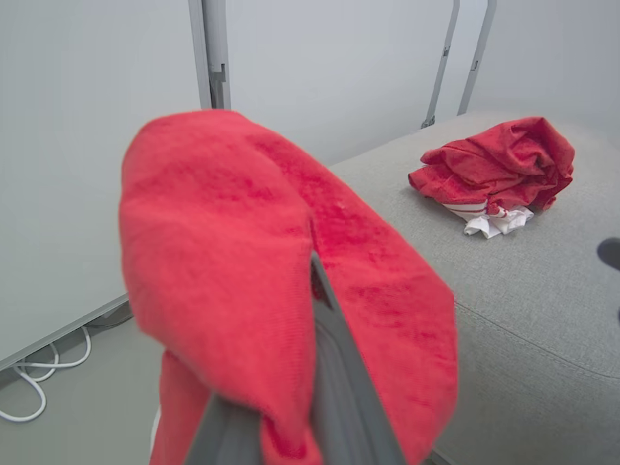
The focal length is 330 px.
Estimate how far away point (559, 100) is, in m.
1.087
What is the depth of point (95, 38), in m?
0.490
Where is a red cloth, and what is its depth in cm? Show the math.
Pixel: (506, 169)
Endpoints: (487, 130), (496, 213)
Apparent size = √((496 − 487)² + (213 − 130)²) = 83 px
True size ≈ 10.1 cm
Distance = focal length × true size ÷ apparent size = 330 × 10.1 ÷ 83 = 40.2 cm
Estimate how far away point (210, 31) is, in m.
0.625
